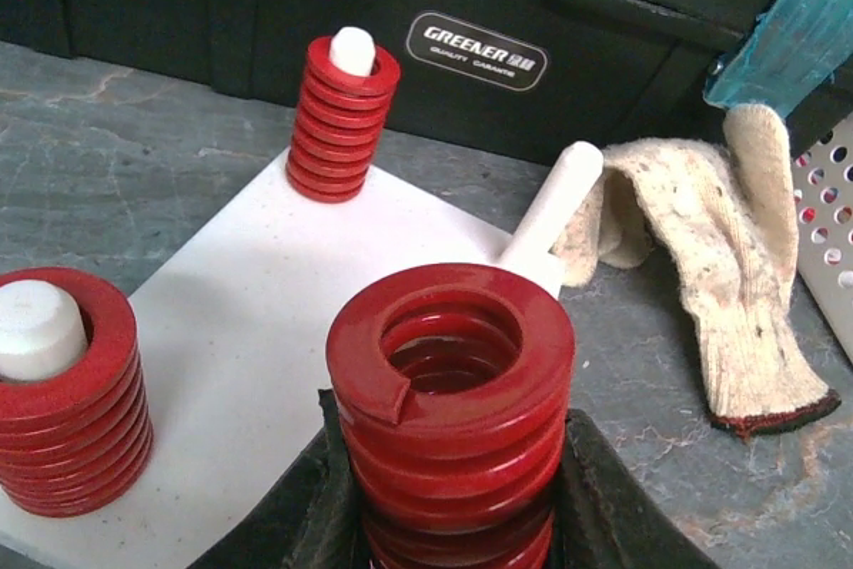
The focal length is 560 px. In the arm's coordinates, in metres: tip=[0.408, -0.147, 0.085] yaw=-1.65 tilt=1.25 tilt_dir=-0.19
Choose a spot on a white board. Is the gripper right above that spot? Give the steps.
White board: pixel (236, 313)
Where the gripper would land: (469, 465)
Offset right in the image ≈ -0.056 m
Offset up in the image ≈ 0.066 m
Image right, in the arm's axes = (cos(yaw), sin(yaw)) = (cos(-1.65), sin(-1.65)) = (-0.079, -0.997)
Image up, in the arm's axes = (-sin(yaw), cos(yaw)) = (0.997, -0.079)
Move = offset right × image right + offset up × image up = -0.056 × (-0.079, -0.997) + 0.066 × (0.997, -0.079) = (0.070, 0.051) m
New position = tip + move = (0.408, -0.147) + (0.070, 0.051) = (0.478, -0.096) m
Distance to move = √(0.070² + 0.051²) = 0.087 m
Lined up (within 0.02 m)? 0.087 ≥ 0.02, so no
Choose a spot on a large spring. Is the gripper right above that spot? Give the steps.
Large spring: pixel (451, 355)
Where the gripper would land: (469, 465)
Offset right in the image ≈ -0.010 m
Offset up in the image ≈ 0.008 m
Image right, in the arm's axes = (cos(yaw), sin(yaw)) = (cos(-1.65), sin(-1.65)) = (-0.079, -0.997)
Image up, in the arm's axes = (-sin(yaw), cos(yaw)) = (0.997, -0.079)
Move = offset right × image right + offset up × image up = -0.010 × (-0.079, -0.997) + 0.008 × (0.997, -0.079) = (0.009, 0.009) m
New position = tip + move = (0.408, -0.147) + (0.009, 0.009) = (0.417, -0.138) m
Distance to move = √(0.009² + 0.009²) = 0.013 m
Lined up (within 0.02 m)? 0.013 < 0.02, so yes
